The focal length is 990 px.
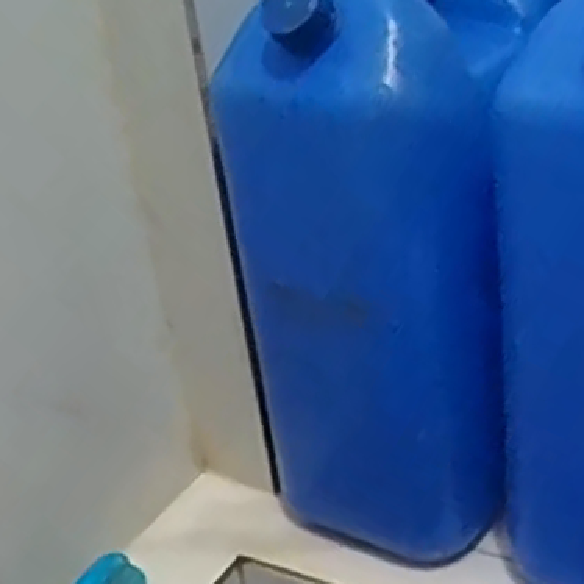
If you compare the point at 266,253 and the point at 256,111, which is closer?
the point at 256,111

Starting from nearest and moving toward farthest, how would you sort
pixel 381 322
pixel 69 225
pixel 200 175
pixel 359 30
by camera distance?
1. pixel 359 30
2. pixel 381 322
3. pixel 200 175
4. pixel 69 225

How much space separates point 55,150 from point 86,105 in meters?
0.051

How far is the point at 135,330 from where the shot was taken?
79.2 cm

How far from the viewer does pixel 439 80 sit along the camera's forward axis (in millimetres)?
542

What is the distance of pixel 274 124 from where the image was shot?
575 mm

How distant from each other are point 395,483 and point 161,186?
10.53 inches

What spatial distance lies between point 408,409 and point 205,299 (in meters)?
0.190

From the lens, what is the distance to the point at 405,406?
2.147 ft

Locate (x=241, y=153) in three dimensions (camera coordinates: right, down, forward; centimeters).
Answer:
(-3.0, -8.4, 60.0)

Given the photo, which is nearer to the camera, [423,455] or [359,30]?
[359,30]

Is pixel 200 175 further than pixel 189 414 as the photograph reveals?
No

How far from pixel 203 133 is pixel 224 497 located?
0.979 feet

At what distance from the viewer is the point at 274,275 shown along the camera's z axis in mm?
639

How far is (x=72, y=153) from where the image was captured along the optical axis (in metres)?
0.734

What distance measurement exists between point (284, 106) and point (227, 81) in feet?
0.142

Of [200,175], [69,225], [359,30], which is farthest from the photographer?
[69,225]

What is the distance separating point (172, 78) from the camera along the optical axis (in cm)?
65.7

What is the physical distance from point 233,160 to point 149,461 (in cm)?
33.5

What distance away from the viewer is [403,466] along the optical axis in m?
0.679

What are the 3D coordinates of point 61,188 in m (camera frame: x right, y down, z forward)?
(-0.171, -0.078, 0.752)

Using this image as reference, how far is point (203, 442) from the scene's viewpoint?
2.721 feet

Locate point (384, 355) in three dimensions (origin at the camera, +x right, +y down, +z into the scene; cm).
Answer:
(6.0, 4.1, 63.9)
